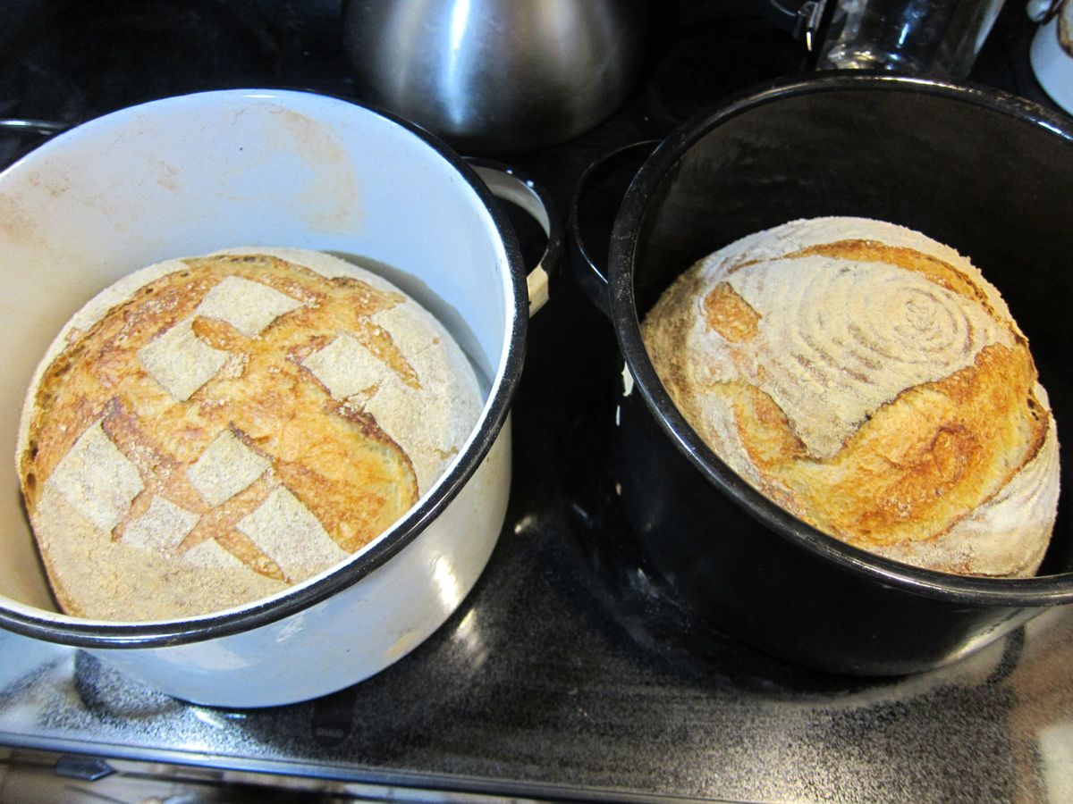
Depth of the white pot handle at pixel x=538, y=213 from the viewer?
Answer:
51.5 cm.
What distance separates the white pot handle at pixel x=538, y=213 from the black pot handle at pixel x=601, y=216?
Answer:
9.7 cm.
